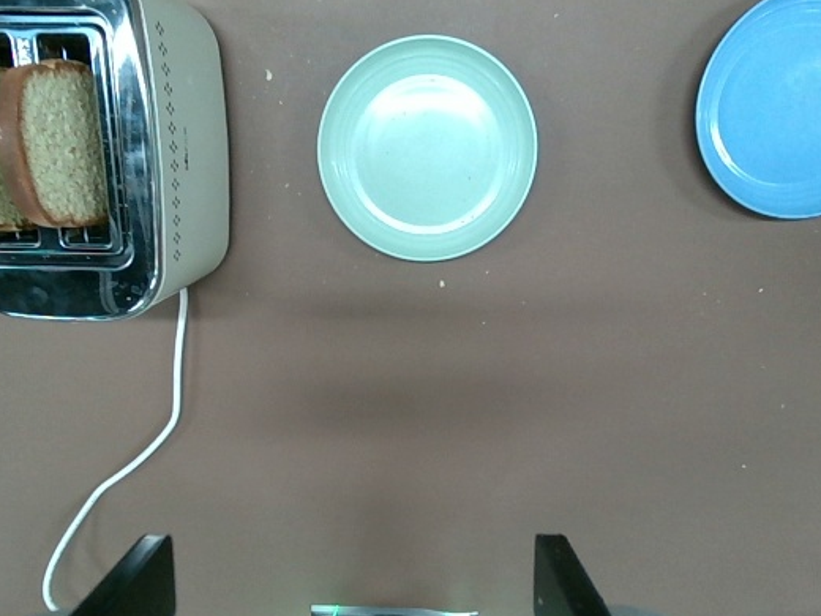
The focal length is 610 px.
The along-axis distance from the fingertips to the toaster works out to 241 mm.
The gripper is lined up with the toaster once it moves 239 mm to the left and 241 mm up.
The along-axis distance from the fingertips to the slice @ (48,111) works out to 235 mm.
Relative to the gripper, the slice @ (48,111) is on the left.
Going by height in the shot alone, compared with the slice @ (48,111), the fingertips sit lower.
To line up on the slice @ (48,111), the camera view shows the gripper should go up.
